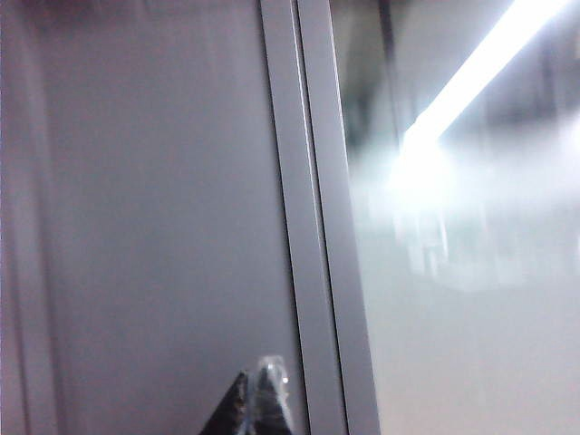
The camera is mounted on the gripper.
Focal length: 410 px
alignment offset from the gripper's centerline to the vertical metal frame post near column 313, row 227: 1.9 cm right / 9.3 cm down
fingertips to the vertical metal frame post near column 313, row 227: 22.6 cm
